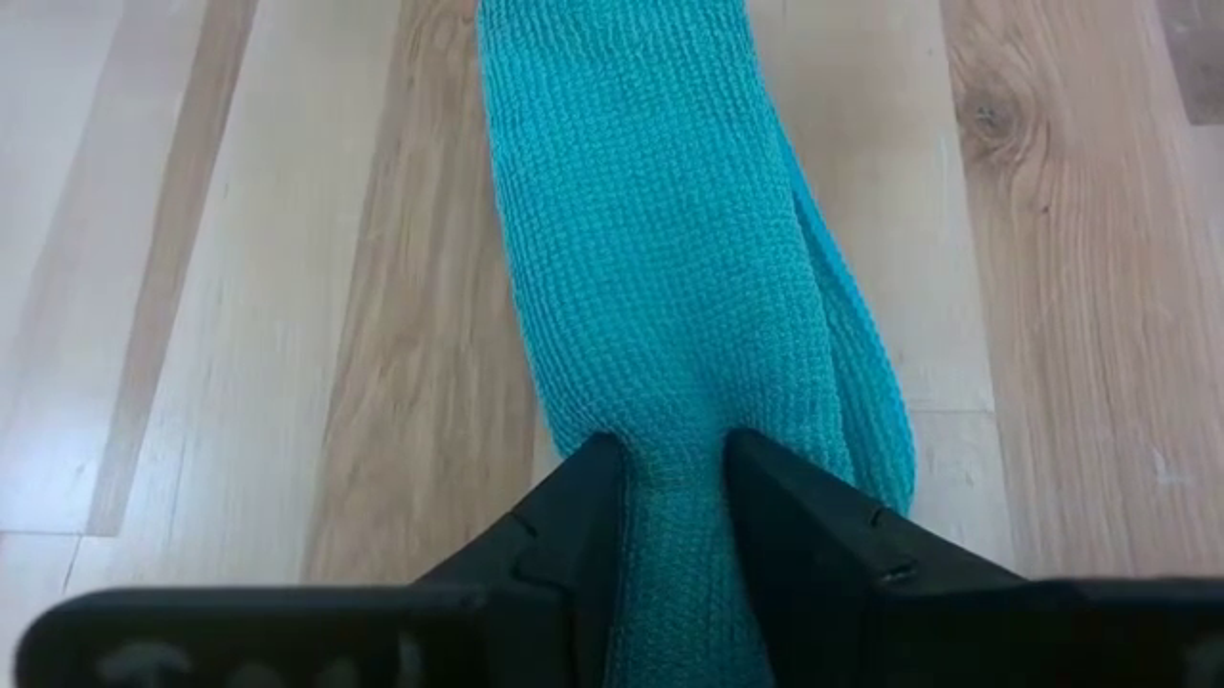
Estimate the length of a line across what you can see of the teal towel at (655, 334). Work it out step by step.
Actual size ≈ 6.3 cm
Edge pixels: (532, 365), (853, 285)
Size in pixels = √((853 − 532)² + (365 − 285)²) = 331 px
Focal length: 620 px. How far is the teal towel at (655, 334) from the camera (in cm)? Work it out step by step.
Depth = focal length × actual size ÷ size in pixels = 620 × 6.3 ÷ 331 = 11.8 cm
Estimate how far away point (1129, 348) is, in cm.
11.3
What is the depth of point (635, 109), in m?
0.127
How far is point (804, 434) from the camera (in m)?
0.107
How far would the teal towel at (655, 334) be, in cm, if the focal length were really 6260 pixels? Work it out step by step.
Depth = focal length × actual size ÷ size in pixels = 6260 × 6.3 ÷ 331 = 119.1 cm
